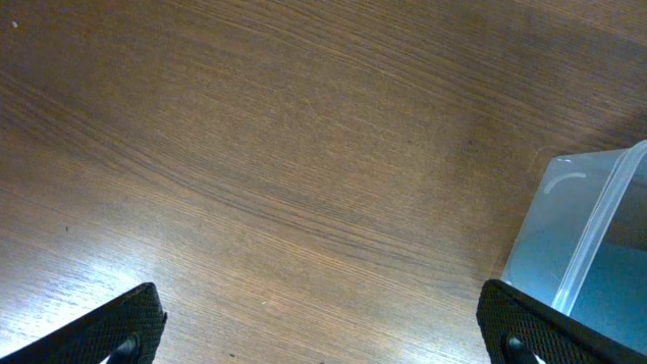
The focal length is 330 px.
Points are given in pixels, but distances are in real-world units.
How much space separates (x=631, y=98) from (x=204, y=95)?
0.395m

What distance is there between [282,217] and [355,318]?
12.2 cm

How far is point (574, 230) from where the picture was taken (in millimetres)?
220

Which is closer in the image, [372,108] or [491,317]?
[491,317]

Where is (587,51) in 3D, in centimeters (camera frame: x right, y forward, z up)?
(24.0, 29.8, 11.9)

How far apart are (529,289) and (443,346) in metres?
0.114

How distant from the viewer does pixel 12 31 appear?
31.8 centimetres

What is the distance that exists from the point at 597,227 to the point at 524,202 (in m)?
0.116

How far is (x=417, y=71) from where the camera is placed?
1.001ft

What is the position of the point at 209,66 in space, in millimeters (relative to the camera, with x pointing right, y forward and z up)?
(-109, 313, 109)

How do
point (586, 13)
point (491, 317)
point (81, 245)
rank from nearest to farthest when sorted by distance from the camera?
point (491, 317)
point (586, 13)
point (81, 245)

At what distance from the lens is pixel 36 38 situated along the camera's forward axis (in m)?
0.318

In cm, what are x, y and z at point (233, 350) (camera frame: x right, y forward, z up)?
(-9.0, 33.1, -16.9)

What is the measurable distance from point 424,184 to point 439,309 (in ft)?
0.404

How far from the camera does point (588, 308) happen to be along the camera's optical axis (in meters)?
0.313

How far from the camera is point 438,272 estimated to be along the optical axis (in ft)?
1.041

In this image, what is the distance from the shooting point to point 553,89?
30.1cm

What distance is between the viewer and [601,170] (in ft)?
0.734

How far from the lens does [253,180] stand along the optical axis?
1.045ft

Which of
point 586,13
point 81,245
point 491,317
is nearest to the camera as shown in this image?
point 491,317

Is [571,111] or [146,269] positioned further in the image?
[146,269]

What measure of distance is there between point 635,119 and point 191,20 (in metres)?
0.422

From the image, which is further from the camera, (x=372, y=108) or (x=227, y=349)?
(x=227, y=349)
